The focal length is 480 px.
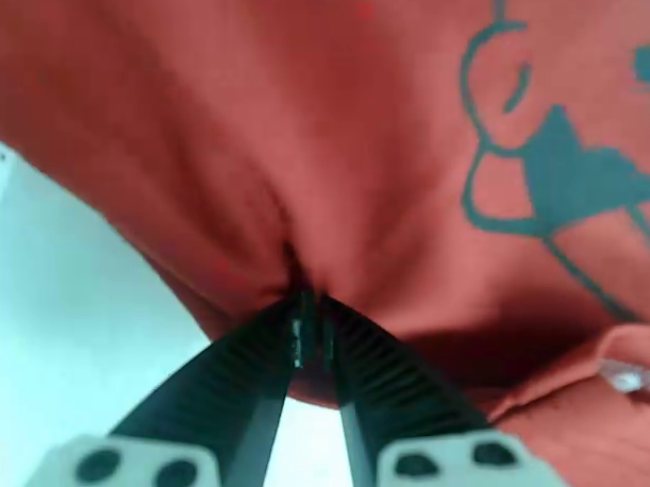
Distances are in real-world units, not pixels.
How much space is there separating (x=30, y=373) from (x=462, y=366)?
4.81 inches

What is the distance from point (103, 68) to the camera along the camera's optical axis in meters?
0.107

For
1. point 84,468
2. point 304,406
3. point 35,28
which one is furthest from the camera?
point 304,406

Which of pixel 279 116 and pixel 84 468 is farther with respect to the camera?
pixel 279 116

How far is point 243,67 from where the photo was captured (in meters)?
0.105

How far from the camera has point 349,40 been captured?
0.335 feet

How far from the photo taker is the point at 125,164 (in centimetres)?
11.6

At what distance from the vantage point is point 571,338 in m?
0.130

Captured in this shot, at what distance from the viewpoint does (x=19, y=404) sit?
0.142m

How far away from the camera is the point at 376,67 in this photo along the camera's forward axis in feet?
0.343

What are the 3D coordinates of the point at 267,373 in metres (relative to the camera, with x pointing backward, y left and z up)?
(-0.101, 0.012, -0.027)

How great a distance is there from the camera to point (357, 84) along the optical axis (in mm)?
107

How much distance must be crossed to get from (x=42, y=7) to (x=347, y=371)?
9.9cm

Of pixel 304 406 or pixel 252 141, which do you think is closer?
pixel 252 141

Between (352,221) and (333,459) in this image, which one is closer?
(352,221)

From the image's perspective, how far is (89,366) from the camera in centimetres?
13.8

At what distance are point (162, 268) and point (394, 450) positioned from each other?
76mm

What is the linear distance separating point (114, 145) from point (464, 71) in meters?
0.082

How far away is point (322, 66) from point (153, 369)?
95 mm

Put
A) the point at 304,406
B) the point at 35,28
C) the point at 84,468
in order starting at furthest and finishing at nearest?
the point at 304,406 → the point at 35,28 → the point at 84,468

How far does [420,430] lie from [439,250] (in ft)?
0.160

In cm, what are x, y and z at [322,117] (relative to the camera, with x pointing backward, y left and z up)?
(-11.1, 0.0, 2.9)

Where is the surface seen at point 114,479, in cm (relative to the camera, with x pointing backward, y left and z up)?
(-7.2, 3.1, -3.4)
